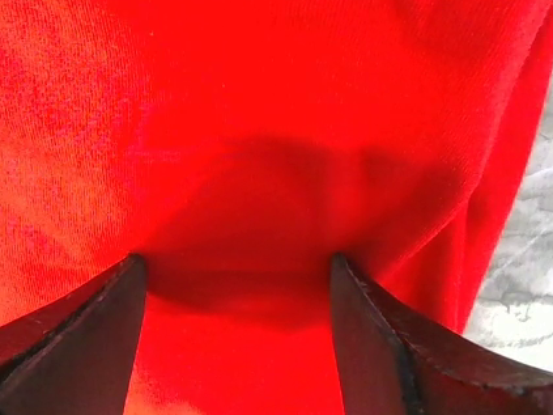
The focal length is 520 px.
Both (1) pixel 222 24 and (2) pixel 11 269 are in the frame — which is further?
(2) pixel 11 269

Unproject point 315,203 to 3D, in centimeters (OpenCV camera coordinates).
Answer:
(1.0, -0.1, 13.1)

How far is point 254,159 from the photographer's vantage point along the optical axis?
12.5 cm

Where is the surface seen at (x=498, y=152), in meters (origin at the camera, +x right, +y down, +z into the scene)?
(0.054, -0.013, 0.128)

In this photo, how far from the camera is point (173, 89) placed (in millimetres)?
118

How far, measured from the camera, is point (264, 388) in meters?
0.162

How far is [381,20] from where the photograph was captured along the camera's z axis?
11.1cm

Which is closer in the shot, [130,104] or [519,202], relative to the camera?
[130,104]

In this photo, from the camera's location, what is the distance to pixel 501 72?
0.113m

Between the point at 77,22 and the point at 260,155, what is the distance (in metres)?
0.051

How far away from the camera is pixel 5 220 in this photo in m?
0.135

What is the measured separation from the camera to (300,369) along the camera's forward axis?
159mm

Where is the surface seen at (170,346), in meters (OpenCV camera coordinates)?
(-0.032, 0.042, 0.154)

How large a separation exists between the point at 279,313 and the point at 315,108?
62 millimetres

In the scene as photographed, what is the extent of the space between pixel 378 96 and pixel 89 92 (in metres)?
0.067

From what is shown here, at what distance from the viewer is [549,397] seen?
4.3 cm

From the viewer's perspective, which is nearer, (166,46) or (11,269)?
(166,46)

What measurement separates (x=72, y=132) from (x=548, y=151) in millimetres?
121

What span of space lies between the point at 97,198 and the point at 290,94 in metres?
0.055

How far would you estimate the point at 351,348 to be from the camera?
11.3cm
